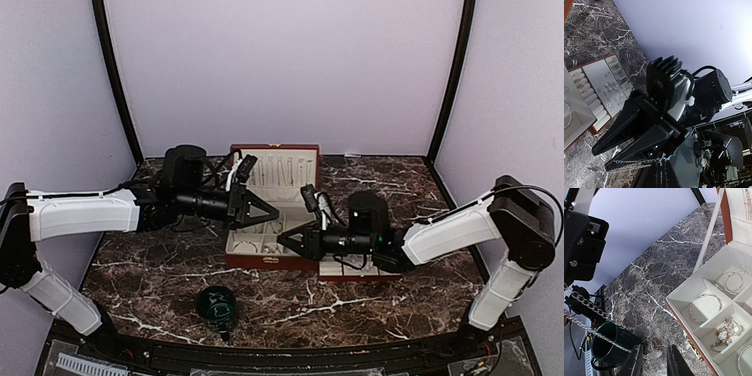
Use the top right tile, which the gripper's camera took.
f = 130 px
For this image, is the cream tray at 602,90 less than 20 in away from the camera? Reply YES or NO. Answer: YES
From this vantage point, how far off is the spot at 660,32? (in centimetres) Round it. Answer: About 64 cm
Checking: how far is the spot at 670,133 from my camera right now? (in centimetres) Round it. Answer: About 16 cm
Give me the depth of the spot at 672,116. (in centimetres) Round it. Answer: About 19 cm
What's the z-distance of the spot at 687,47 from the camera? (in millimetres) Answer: About 629 mm
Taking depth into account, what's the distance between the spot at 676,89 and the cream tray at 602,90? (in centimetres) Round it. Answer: About 25 cm
